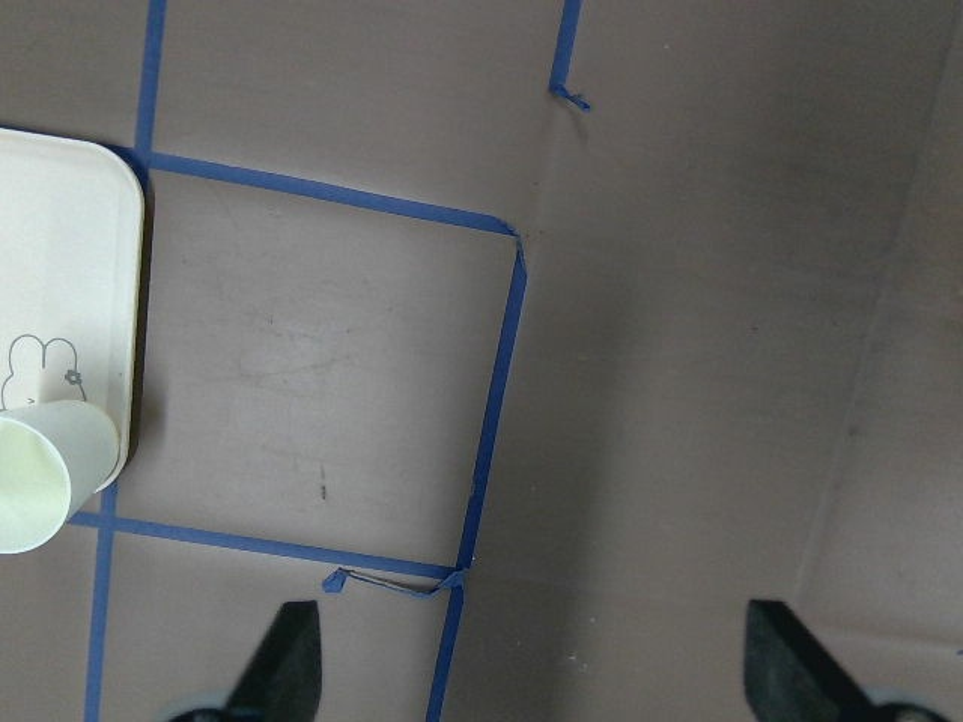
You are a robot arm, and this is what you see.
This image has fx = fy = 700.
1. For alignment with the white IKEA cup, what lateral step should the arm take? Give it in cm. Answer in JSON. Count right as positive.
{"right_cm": -24.4}
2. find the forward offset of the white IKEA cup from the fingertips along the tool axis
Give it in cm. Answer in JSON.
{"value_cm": 21.7}
